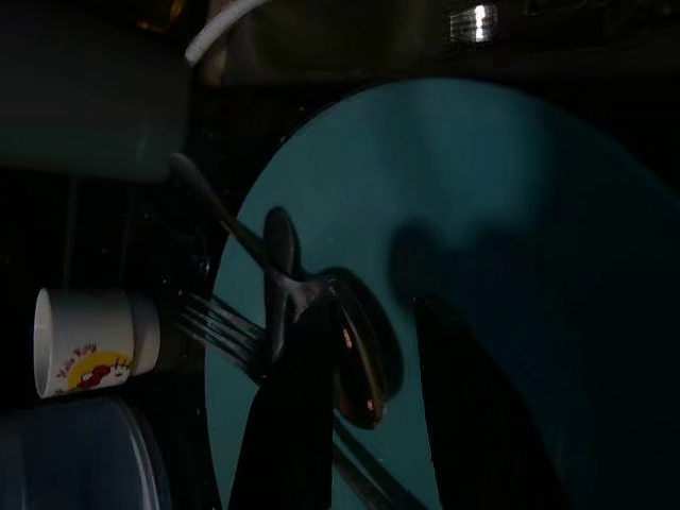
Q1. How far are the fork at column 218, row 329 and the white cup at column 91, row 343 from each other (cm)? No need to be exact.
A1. 15 cm

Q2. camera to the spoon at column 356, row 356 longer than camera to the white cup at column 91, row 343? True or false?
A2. false

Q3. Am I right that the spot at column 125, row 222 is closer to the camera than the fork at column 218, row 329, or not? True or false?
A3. false

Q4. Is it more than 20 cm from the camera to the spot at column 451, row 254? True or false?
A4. false

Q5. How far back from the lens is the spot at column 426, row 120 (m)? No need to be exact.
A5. Maybe 0.13 m.

